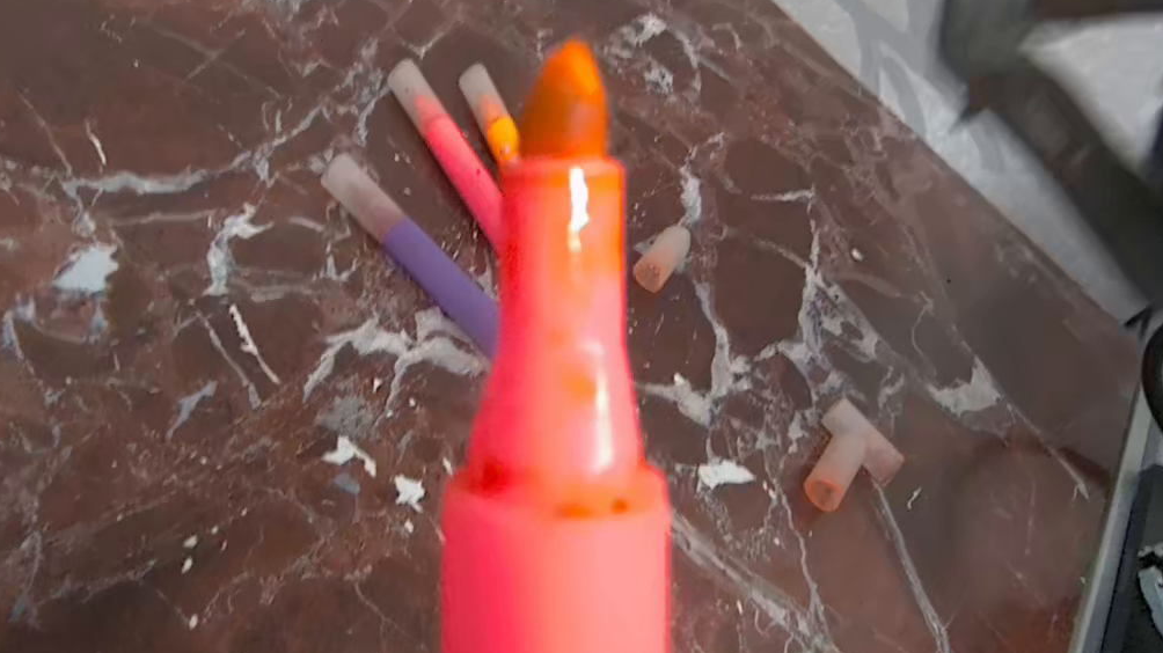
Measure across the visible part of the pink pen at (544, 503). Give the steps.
True span ≈ 1.4 cm
Opposite edges: (443, 503), (670, 504)
Apparent span = √((670 - 443)² + (504 - 503)²) = 227 px
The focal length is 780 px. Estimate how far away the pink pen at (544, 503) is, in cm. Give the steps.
Depth = focal length × true span / apparent span = 780 × 1.4 / 227 = 4.8 cm
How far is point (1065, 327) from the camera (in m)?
0.521
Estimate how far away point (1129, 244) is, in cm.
13.7
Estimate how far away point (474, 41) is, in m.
0.428
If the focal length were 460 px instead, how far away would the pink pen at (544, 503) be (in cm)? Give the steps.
Depth = focal length × true span / apparent span = 460 × 1.4 / 227 = 2.8 cm
